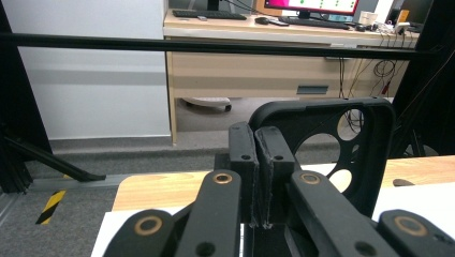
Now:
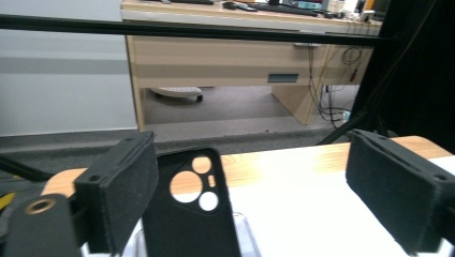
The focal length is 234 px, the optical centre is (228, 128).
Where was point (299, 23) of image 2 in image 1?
[332, 36]
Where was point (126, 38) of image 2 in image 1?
[165, 52]
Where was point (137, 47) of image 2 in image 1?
[175, 60]
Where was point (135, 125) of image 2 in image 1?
[169, 133]
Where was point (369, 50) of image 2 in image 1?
[404, 63]
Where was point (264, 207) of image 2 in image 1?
hidden
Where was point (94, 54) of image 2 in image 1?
[137, 66]
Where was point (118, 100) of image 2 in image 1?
[155, 108]
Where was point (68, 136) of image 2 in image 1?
[108, 141]
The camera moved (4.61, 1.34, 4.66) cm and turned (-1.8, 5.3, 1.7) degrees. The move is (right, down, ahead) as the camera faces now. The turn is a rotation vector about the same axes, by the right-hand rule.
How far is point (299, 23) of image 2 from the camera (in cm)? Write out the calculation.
In image 1: (332, 36)
Lens distortion: small
With the camera's turn undone = (332, 36) rotated by (1.8, -5.3, -1.7) degrees = (305, 28)
Disparity in x = 305 − 299 = 6 px, too small to triangulate
Depth by eye ≈ 131.4 cm
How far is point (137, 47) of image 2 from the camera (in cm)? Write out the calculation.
In image 1: (175, 60)
Lens distortion: small
With the camera's turn undone = (175, 60) rotated by (1.8, -5.3, -1.7) degrees = (149, 52)
Disparity in x = 149 − 137 = 12 px
Pixels from centre = 149 − 228 = -79 px
Depth = (focal length × move right − pixels from centre × move ahead) / disparity = (234 × 4.61 − (-79) × 4.66) / 12 = (1078.74 − (-368.14)) / 12 = 1446.88 / 12 = 120.6 cm
